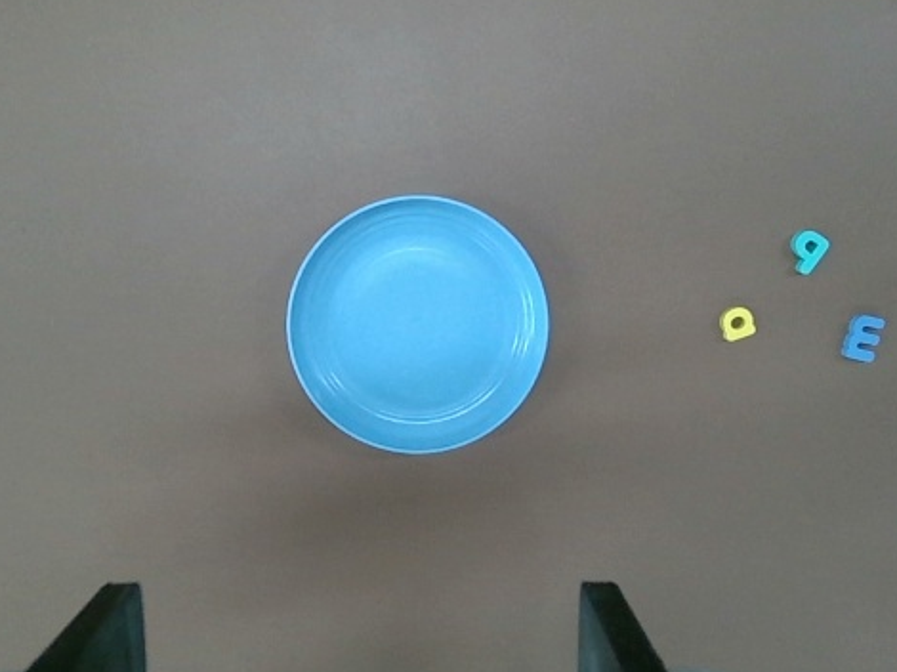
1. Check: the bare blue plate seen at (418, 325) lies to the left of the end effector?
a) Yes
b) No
b) No
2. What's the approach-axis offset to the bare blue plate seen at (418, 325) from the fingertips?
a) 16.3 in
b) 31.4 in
a) 16.3 in
